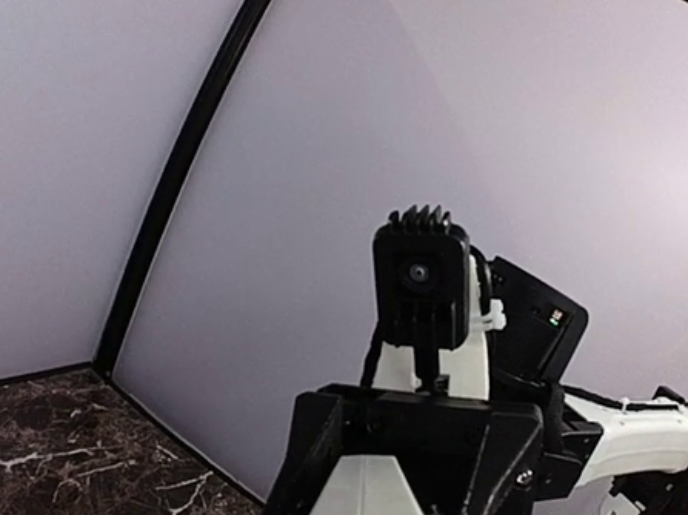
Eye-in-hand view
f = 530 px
Prompt: Are the camera and the surface at <86, 179> separated by more than 60 in? True or false?
Response: False.

Prompt: Which is nearer to us in this shot, the surface at <119, 123> or the surface at <208, 389>? Use a full sentence.
Response: Measured from the camera, the closer of the surface at <119, 123> and the surface at <208, 389> is the surface at <119, 123>.

Prompt: How much is the distance from the surface at <45, 122> to the surface at <160, 172> in inches? Use a full sentence.
Response: distance from the surface at <45, 122> to the surface at <160, 172> is roughly 10.5 in

Prompt: Need the closer of the surface at <45, 122> and the surface at <160, 172> to the camera. Use a full sentence.
Response: Looking at the surface at <45, 122> and the surface at <160, 172>, what sits nearer the lens is the surface at <45, 122>.

Prompt: Roughly how far is the surface at <86, 179> from the surface at <427, 411> in the actual scene in inches? Use a full sentence.
Response: The Euclidean distance from the surface at <86, 179> to the surface at <427, 411> measures 26.8 in.

Prompt: please estimate depth for the surface at <317, 172>
In inches, please. Use a full sentence.
Response: Along the camera's viewing axis, the surface at <317, 172> is 30.7 in out.

Prompt: Estimate the distance that separates the surface at <208, 389> and the surface at <317, 172>. In inches, please. Use a full sentence.
Response: The distance from the surface at <208, 389> to the surface at <317, 172> is 15.8 in.

